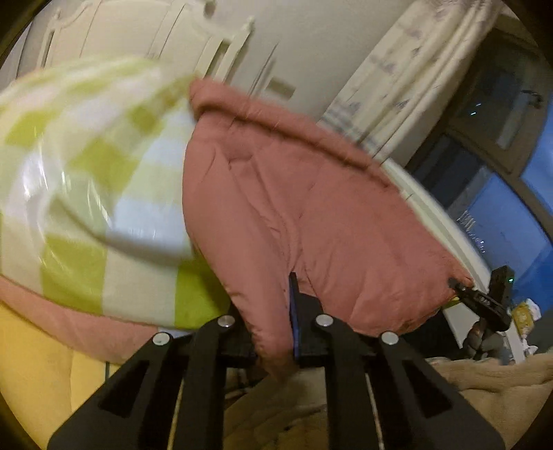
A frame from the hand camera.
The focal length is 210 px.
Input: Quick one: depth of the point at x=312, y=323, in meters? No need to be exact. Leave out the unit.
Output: 0.08
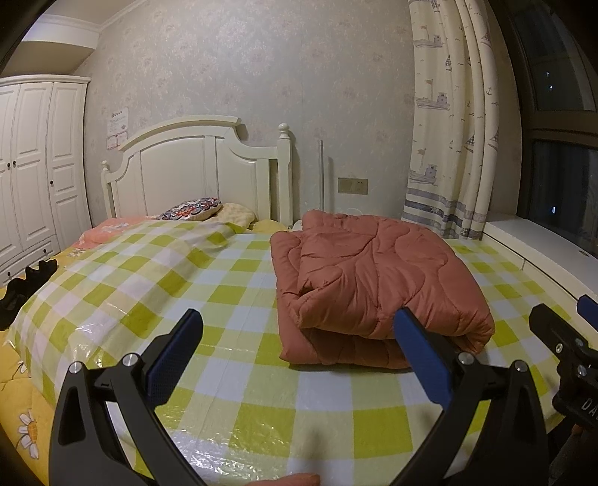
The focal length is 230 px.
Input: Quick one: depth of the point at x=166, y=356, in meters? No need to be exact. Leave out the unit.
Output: 0.07
